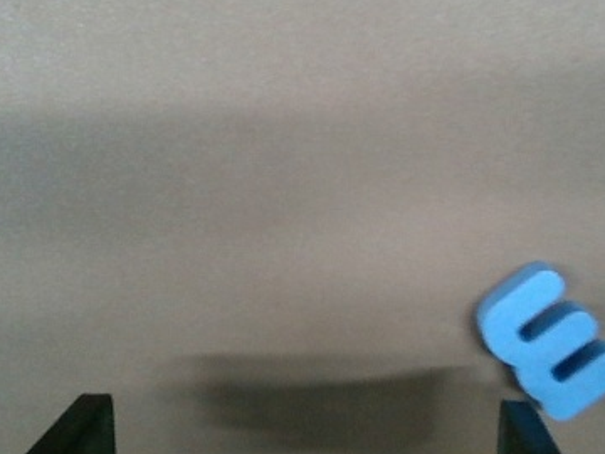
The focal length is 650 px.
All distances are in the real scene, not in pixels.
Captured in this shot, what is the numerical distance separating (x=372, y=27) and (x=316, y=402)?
0.315 ft

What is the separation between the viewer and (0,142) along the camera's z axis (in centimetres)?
16.1

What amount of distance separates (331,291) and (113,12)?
0.08 metres

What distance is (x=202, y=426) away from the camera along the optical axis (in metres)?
0.18

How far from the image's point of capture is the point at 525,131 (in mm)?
150

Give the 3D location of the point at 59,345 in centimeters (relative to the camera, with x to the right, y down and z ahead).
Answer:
(-6.2, 3.0, 17.5)

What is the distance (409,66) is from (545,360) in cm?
7.8

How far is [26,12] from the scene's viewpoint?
0.15 meters

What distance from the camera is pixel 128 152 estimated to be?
0.523 ft

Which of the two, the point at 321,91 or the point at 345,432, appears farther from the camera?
the point at 345,432

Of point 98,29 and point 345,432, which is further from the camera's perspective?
point 345,432

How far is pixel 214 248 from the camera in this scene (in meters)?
0.16

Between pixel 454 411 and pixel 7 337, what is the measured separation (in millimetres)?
118

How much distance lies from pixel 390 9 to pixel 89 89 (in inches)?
2.88

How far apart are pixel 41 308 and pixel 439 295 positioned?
10.1 cm

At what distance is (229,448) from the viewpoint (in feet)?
0.59

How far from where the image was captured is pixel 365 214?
0.16 meters

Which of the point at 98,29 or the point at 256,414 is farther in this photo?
the point at 256,414

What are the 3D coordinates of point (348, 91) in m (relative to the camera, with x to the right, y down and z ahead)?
(0.011, -0.032, 0.151)

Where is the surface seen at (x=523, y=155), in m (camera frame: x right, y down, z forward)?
(0.053, -0.017, 0.151)

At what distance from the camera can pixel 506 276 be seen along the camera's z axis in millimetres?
160
